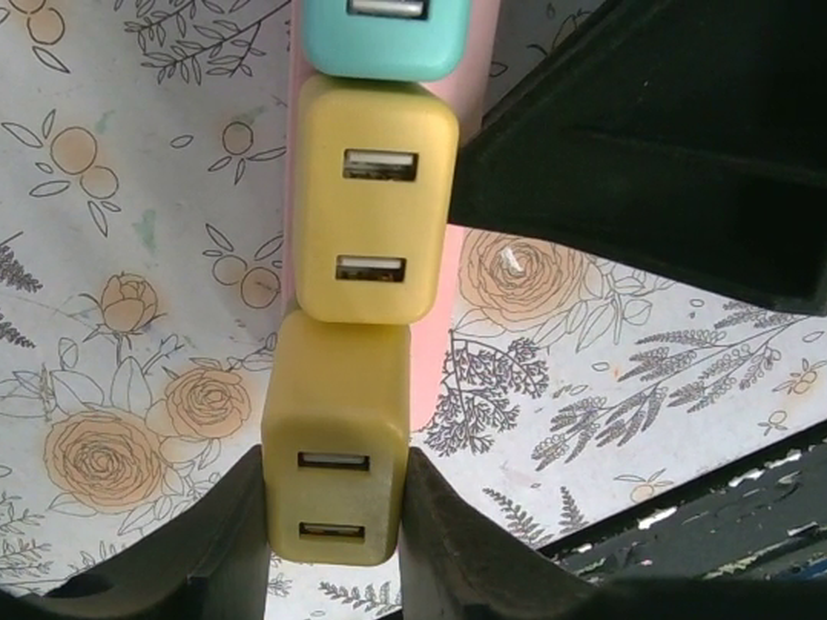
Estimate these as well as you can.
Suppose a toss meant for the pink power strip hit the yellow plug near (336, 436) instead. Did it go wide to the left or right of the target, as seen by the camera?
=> left
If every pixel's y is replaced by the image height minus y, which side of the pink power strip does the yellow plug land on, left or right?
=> left
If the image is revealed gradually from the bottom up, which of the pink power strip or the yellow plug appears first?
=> the yellow plug
